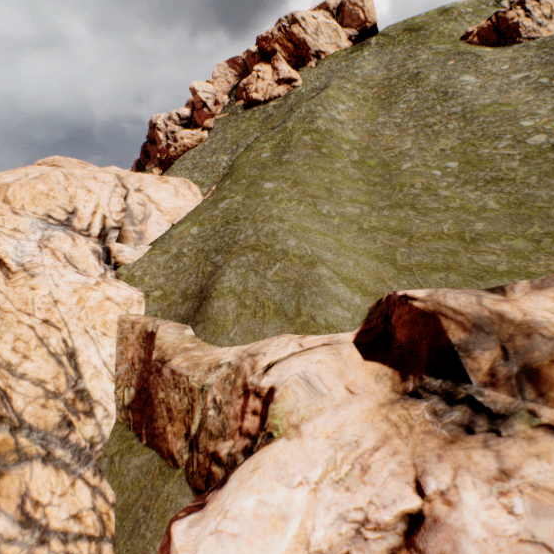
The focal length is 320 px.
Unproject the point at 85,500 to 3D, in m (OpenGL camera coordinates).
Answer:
(-6.43, -7.50, -11.31)

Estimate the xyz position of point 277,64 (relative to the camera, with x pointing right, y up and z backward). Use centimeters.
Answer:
(16, 4333, -6323)

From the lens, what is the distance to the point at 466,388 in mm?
8960

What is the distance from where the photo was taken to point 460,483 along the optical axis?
685cm

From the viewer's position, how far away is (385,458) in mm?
8110

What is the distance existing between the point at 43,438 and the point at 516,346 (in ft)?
50.1

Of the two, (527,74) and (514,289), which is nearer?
(514,289)

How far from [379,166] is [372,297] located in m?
16.9

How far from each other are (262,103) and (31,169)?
47.8 metres

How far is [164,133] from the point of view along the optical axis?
78.1m

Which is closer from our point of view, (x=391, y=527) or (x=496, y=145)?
(x=391, y=527)

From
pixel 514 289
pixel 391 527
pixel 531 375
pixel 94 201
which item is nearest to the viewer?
pixel 391 527

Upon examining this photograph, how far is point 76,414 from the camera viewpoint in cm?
1402

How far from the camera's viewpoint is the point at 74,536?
10104 mm

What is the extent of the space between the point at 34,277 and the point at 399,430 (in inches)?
707

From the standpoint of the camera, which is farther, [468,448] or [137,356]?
[137,356]

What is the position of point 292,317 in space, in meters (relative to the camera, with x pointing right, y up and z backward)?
(0.74, -1.85, -14.95)

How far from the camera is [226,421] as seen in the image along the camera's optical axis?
37.2 feet

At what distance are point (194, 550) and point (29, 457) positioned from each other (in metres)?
7.32

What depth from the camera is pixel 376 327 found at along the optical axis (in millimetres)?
13316

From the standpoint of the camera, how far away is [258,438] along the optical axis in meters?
10.1

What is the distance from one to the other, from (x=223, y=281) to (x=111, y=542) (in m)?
11.1

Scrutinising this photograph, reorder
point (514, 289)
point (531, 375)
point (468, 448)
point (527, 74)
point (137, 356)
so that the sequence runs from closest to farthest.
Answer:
point (468, 448)
point (531, 375)
point (514, 289)
point (137, 356)
point (527, 74)
